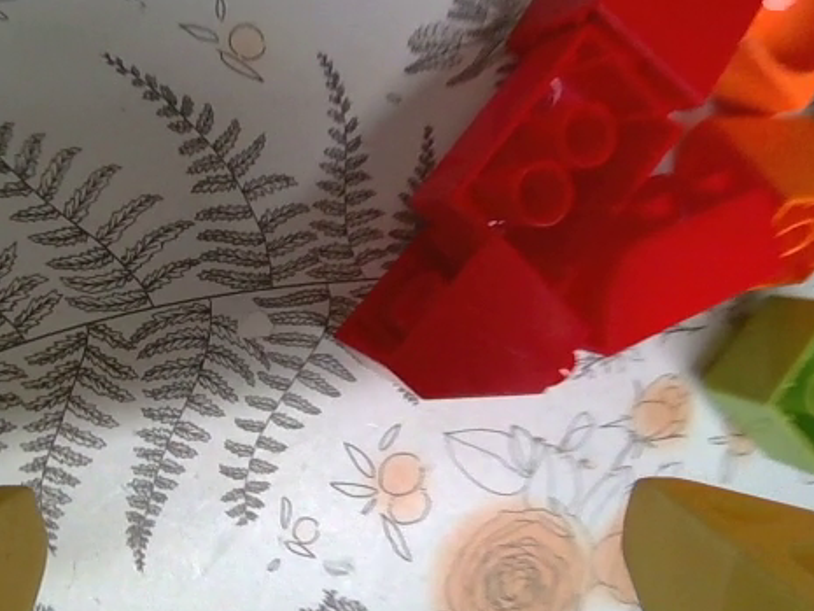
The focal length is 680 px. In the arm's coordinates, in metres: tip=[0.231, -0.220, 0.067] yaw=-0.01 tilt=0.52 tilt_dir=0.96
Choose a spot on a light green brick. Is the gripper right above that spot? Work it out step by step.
Light green brick: pixel (795, 384)
Where the gripper would land: (254, 419)
Error right in the picture ≈ 0.126 m
Error up in the picture ≈ 0.002 m
Picture right, in the arm's axes = (cos(yaw), sin(yaw)) = (cos(-0.01), sin(-0.01)) = (1.000, -0.010)
Picture up, in the arm's axes = (-sin(yaw), cos(yaw)) = (0.010, 1.000)
Move = error right × picture right + error up × picture up = 0.126 × (1.000, -0.010) + 0.002 × (0.010, 1.000) = (0.126, 0.001) m
Goal = tip + move = (0.231, -0.220) + (0.126, 0.001) = (0.357, -0.219) m
Distance to move = √(0.126² + 0.001²) = 0.126 m
Lined up (within 0.02 m)? 0.126 ≥ 0.02, so no
